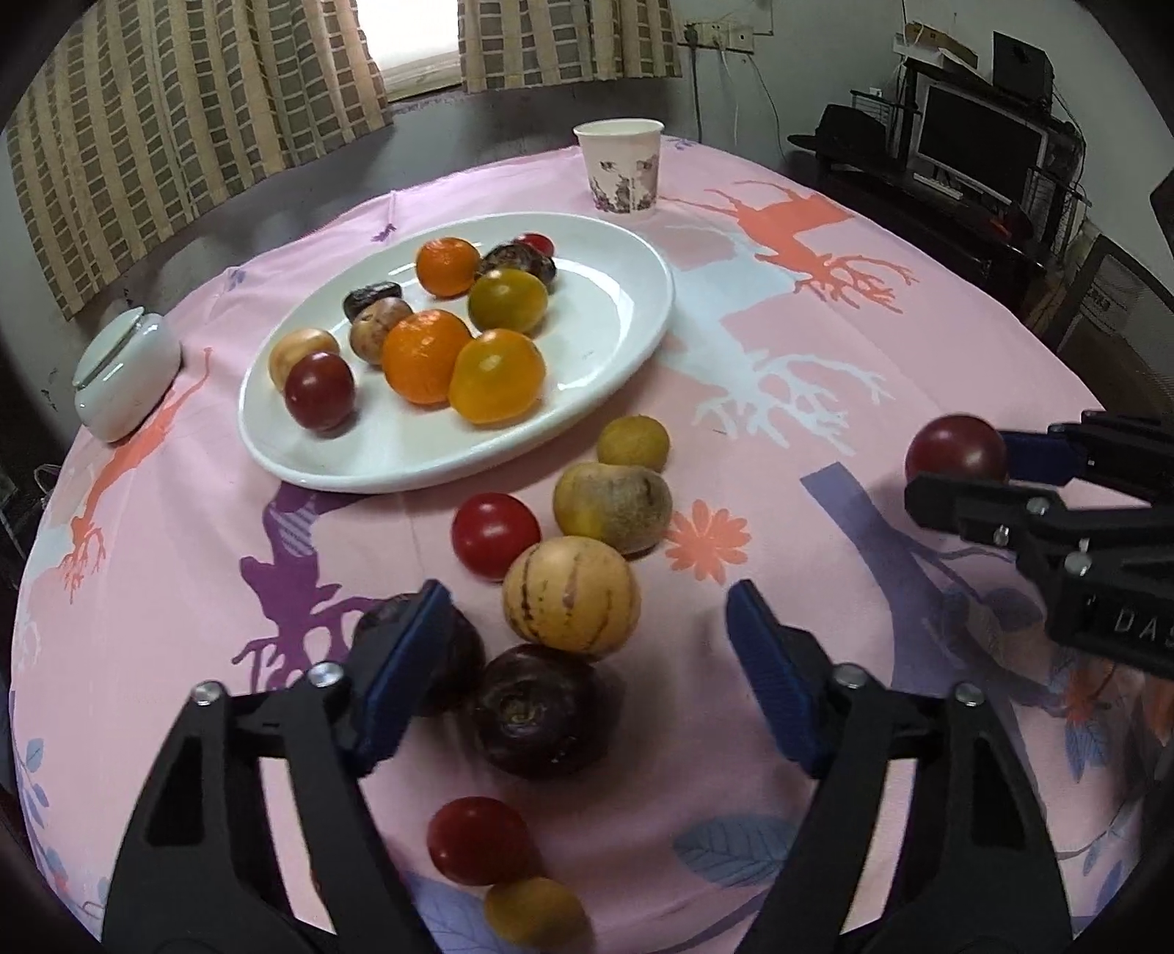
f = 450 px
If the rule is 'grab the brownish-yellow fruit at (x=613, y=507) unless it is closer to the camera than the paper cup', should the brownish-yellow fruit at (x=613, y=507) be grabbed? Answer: no
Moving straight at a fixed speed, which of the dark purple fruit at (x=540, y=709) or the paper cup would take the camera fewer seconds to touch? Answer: the dark purple fruit
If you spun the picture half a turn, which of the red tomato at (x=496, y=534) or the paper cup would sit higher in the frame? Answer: the red tomato
